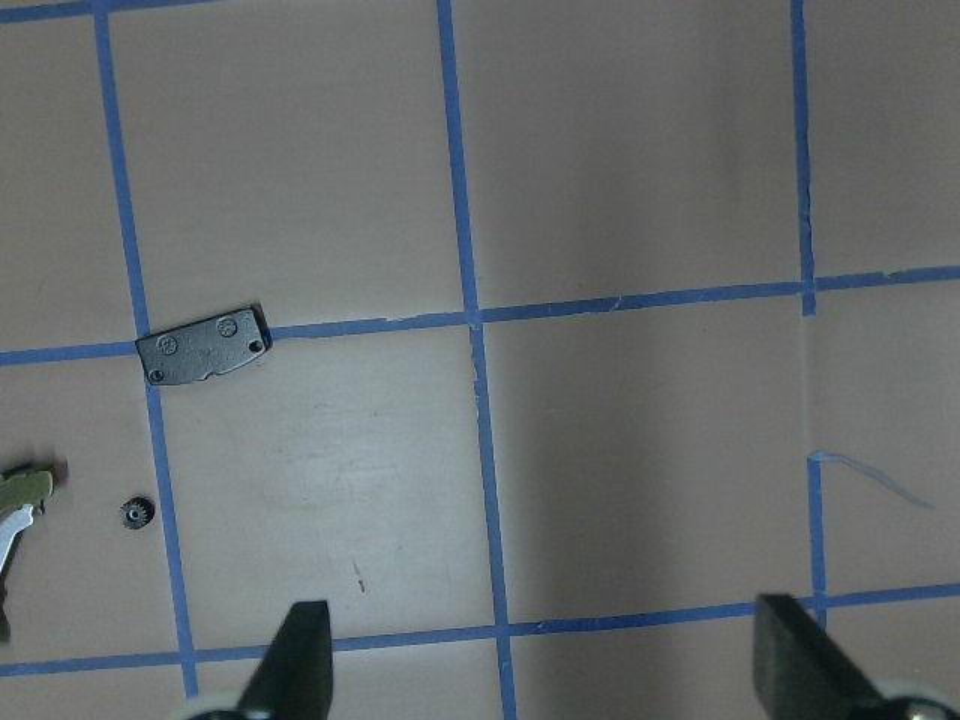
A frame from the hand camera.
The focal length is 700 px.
Lining my fingers up with the small black bearing gear @ (138,510) takes a sideways move of 0.270m left.
The approach depth from the fingertips to the small black bearing gear @ (138,510) is about 0.342m.
